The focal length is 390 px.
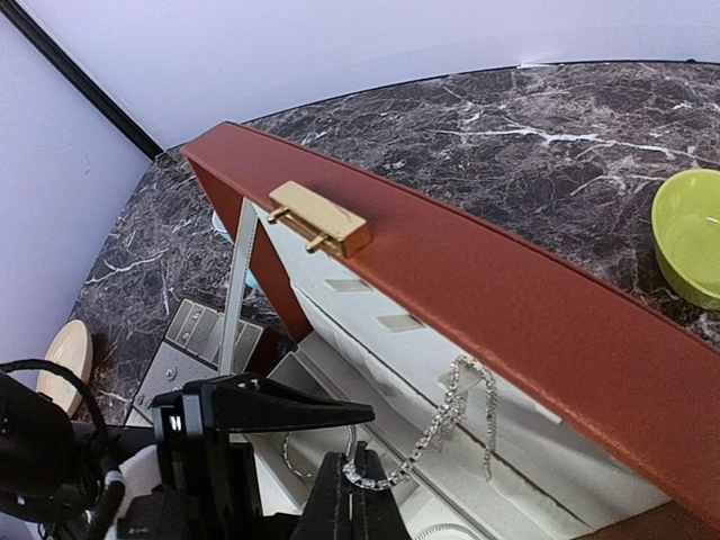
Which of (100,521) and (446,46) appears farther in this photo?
(446,46)

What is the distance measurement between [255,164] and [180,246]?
18.70 inches

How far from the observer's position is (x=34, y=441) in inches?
4.75

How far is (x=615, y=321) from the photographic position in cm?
5.9

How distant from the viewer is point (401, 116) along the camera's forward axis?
0.467m

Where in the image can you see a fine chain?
(446, 419)

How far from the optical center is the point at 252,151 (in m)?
0.136

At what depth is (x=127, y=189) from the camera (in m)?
0.809

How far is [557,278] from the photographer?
0.068 meters

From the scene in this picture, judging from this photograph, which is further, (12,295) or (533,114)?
(12,295)

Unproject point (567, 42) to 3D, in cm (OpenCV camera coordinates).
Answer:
(28.9, -30.3, 39.3)

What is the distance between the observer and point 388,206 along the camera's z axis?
9.4 centimetres

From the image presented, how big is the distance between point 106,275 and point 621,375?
2.548 feet

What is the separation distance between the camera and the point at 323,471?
0.260 feet

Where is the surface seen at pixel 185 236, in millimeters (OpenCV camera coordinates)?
(-254, -52, 556)

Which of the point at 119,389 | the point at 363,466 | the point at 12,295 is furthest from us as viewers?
the point at 12,295

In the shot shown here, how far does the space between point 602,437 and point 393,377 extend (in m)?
0.142

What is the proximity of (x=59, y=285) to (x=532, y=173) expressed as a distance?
870mm
